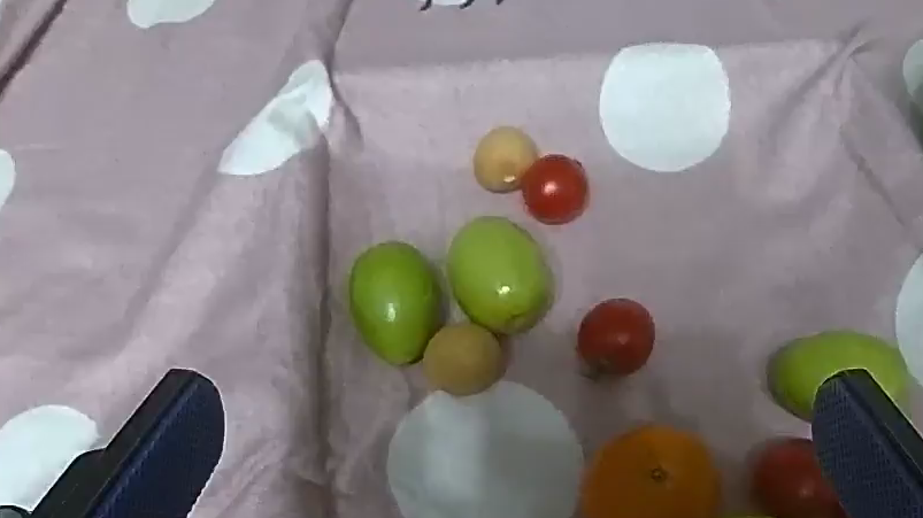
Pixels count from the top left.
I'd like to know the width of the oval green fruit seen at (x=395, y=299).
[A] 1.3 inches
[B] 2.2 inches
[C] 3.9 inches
A
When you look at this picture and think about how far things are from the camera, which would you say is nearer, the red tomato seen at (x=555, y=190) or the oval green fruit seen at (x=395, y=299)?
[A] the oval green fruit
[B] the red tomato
A
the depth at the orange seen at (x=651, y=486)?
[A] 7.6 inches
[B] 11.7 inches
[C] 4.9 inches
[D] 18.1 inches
A
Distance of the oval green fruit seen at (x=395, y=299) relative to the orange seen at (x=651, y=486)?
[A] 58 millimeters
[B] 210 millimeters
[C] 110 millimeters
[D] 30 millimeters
C
